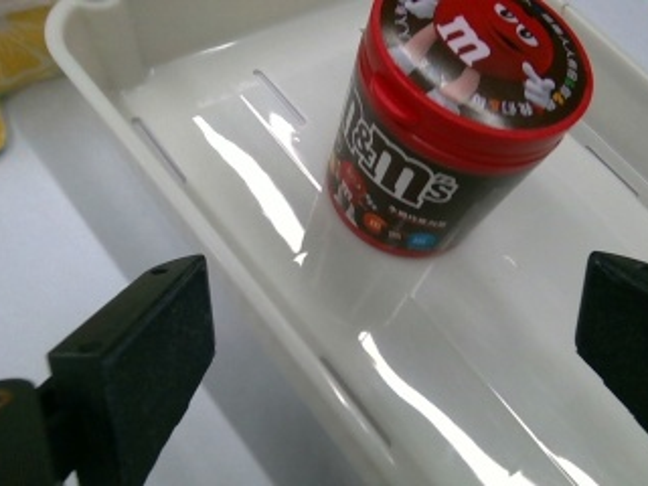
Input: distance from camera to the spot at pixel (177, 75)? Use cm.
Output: 18.8 cm or so.
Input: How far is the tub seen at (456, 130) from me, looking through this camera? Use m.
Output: 0.104 m from the camera.
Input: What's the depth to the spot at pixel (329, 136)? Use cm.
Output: Its depth is about 18.9 cm.
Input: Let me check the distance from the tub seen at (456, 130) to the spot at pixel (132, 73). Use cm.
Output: ~13.4 cm
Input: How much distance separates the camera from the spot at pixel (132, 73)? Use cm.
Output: Its depth is about 17.7 cm.
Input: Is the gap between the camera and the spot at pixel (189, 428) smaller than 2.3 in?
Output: no
